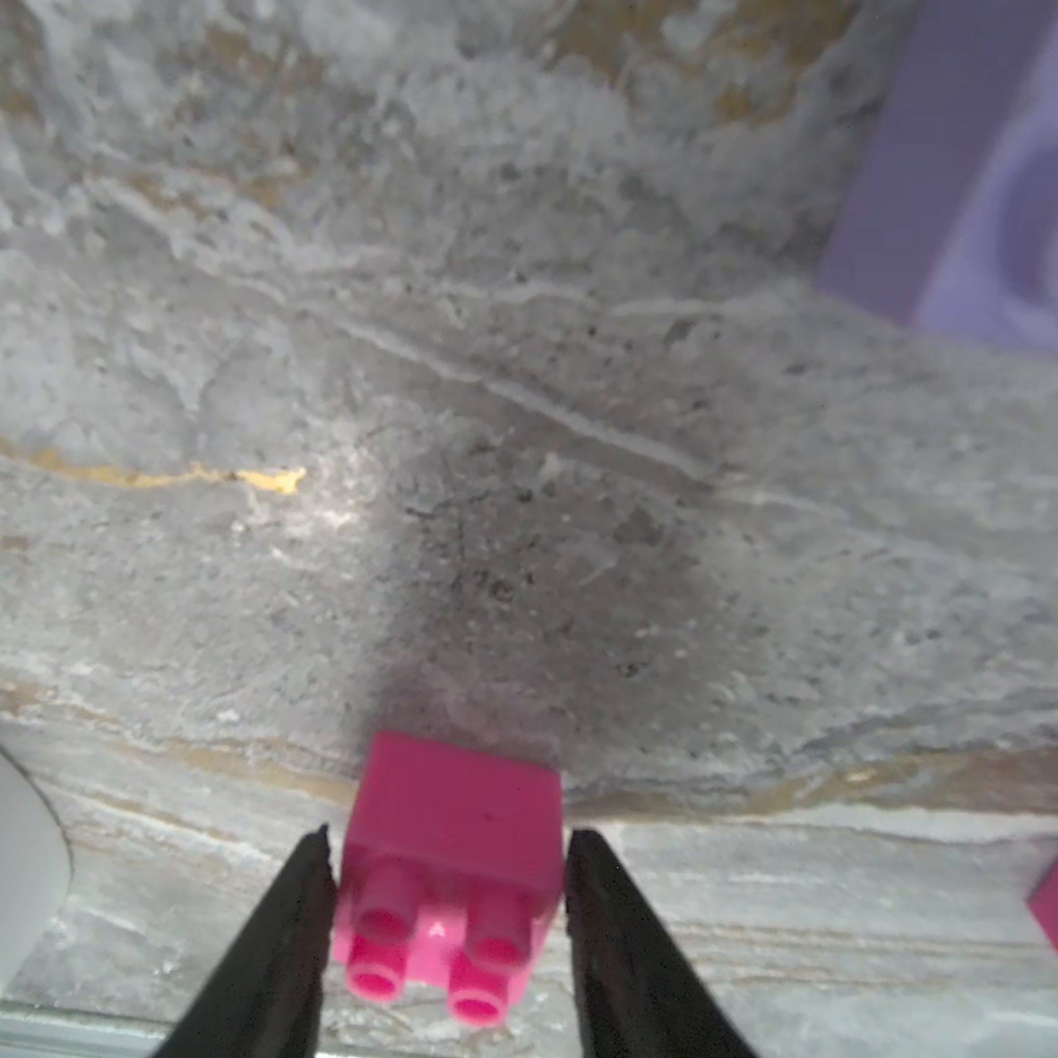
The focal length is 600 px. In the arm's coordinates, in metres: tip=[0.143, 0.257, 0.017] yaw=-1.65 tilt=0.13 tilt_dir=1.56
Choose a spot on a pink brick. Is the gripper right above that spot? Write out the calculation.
Pink brick: pixel (451, 874)
Where the gripper would land: (460, 869)
Gap right in the image ≈ 0.000 m
Gap up in the image ≈ 0.009 m
Image right, in the arm's axes = (cos(yaw), sin(yaw)) = (cos(-1.65), sin(-1.65)) = (-0.079, -0.997)
Image up, in the arm's axes = (-sin(yaw), cos(yaw)) = (0.997, -0.079)
Move = gap right · image right + gap up · image up = 0.000 · (-0.079, -0.997) + 0.009 · (0.997, -0.079) = (0.009, -0.001) m
New position = tip + move = (0.143, 0.257) + (0.009, -0.001) = (0.152, 0.256) m
Distance to move = √(0.009² + (-0.001)²) = 0.009 m
Lined up (within 0.02 m)? 0.009 < 0.02, so yes
